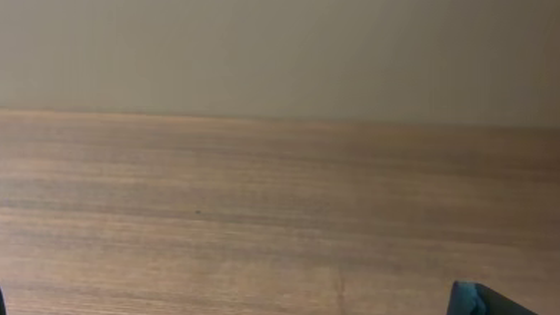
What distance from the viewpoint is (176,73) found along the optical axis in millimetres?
599

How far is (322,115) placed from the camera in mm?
633

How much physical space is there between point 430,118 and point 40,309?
51.4cm

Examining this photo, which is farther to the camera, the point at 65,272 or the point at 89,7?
the point at 89,7

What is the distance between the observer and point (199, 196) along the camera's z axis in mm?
459

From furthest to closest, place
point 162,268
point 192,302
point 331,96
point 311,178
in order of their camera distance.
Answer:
1. point 331,96
2. point 311,178
3. point 162,268
4. point 192,302

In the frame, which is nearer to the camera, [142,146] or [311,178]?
[311,178]

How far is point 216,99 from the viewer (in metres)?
0.619

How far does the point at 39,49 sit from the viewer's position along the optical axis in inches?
22.73

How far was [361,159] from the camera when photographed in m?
0.545

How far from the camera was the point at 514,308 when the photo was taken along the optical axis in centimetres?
8.4

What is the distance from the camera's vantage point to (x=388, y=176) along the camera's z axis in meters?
0.516

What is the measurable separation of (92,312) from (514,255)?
0.343 meters

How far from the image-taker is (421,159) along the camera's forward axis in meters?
0.554

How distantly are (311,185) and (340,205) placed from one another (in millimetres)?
42

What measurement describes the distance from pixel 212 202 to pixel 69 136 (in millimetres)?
231

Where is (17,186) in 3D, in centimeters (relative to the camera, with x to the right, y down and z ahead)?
(-26.6, 3.0, 44.9)

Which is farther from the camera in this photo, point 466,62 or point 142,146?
point 466,62

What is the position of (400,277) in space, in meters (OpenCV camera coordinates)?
(0.093, 0.093, 0.380)

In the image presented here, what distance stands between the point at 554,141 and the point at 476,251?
287mm

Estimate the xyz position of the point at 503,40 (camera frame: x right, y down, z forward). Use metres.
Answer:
(0.273, -0.144, 0.591)

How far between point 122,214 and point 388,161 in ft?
0.984

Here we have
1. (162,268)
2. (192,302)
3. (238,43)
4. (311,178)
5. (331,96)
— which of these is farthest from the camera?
(331,96)
